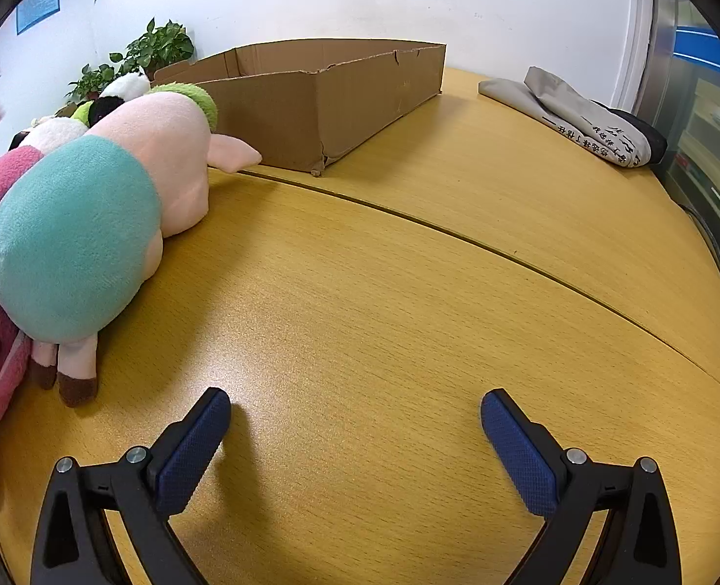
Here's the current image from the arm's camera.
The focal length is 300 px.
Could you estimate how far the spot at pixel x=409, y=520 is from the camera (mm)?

Around 82 millimetres.

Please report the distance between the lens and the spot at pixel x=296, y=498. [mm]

Around 87 millimetres.

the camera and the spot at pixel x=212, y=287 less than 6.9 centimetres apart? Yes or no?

No.

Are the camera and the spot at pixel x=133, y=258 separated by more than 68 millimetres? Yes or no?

Yes.

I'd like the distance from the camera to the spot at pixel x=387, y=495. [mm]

Around 89 millimetres.

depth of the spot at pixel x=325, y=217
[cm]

Around 17.9 centimetres.

